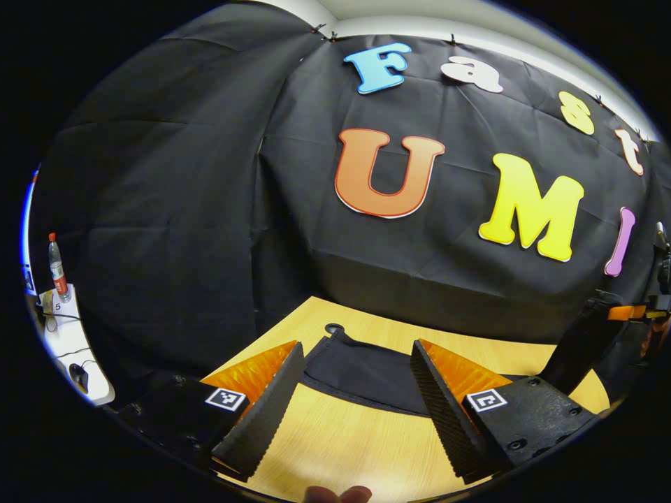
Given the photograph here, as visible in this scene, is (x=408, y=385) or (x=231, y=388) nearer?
(x=231, y=388)

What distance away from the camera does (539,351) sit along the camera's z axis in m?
0.467

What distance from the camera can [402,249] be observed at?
0.624m

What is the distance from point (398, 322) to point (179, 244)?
29.78 inches

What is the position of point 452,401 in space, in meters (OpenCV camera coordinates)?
(0.047, 0.073, 0.064)

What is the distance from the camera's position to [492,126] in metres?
0.459

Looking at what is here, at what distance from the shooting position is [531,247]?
1.553 feet

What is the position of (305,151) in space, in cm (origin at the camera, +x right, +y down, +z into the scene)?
(-10.7, -37.0, 66.8)

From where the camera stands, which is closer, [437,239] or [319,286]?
[437,239]

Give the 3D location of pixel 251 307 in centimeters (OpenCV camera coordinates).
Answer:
(-33.4, 24.1, 80.7)

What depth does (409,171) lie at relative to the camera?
58.9 cm

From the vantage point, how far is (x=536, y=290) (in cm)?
47.7

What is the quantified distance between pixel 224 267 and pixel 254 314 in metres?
0.261

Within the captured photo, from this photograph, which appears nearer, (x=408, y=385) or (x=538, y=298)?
(x=408, y=385)

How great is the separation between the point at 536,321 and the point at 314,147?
3.309ft

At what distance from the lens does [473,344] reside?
550mm

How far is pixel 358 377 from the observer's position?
39.7 centimetres

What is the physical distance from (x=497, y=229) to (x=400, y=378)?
0.518 m

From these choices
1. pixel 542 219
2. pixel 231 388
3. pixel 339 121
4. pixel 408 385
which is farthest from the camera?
pixel 339 121

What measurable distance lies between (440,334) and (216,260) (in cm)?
78.9

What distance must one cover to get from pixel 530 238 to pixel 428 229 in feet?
1.081

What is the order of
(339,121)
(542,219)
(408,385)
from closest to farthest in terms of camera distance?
(408,385), (542,219), (339,121)

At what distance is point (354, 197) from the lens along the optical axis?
65.8cm
